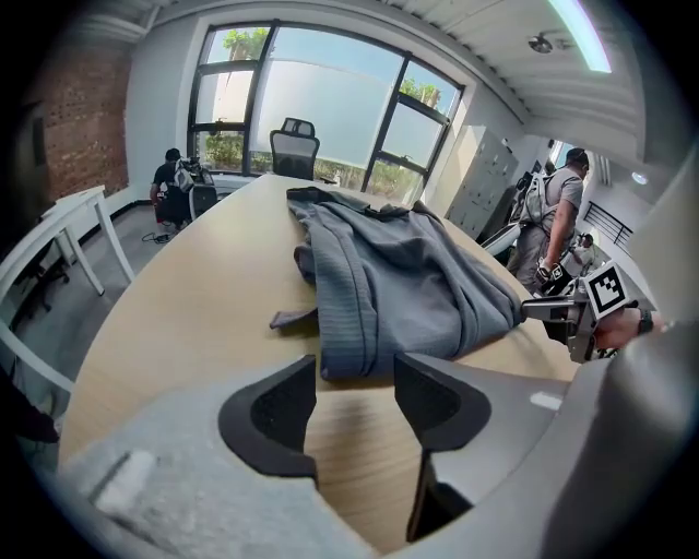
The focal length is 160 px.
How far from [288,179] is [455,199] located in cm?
191.0

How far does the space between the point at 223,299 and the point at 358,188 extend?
2389 millimetres

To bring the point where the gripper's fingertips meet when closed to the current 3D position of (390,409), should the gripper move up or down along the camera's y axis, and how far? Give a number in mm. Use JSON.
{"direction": "down", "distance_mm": 49}

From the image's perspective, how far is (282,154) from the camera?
126.3 centimetres

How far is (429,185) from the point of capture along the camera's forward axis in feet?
6.750

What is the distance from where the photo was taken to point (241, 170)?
166.5cm

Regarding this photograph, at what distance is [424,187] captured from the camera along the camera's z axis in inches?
85.72

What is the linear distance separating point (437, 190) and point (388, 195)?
71.4cm

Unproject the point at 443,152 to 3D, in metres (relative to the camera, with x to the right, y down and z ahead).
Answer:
(1.261, -1.668, 1.760)

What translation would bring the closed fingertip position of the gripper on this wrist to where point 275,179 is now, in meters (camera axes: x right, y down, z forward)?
(-0.293, -0.413, 0.430)

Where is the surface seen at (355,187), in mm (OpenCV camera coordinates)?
(59, -1243, 2179)

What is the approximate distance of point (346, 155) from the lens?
6.135 feet

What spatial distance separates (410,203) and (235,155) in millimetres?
2595

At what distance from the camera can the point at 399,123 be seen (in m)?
1.630

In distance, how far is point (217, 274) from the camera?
0.522ft

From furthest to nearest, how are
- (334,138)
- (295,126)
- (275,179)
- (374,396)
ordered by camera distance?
(334,138) > (295,126) > (275,179) > (374,396)

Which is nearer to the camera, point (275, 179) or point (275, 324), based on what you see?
point (275, 324)

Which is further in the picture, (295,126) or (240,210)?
(295,126)

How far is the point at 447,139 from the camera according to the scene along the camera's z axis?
5.501ft

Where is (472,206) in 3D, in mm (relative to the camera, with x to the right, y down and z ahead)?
(1551, -868, 1745)

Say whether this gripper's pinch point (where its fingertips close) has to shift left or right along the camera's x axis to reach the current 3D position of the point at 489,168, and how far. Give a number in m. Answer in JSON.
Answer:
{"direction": "right", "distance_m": 1.653}

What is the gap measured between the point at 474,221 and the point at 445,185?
648 millimetres

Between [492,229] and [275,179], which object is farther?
[492,229]

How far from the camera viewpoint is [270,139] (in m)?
1.137

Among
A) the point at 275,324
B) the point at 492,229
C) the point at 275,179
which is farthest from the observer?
the point at 492,229

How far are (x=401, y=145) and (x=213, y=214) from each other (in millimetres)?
2445

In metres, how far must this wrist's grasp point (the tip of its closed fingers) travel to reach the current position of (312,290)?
0.094
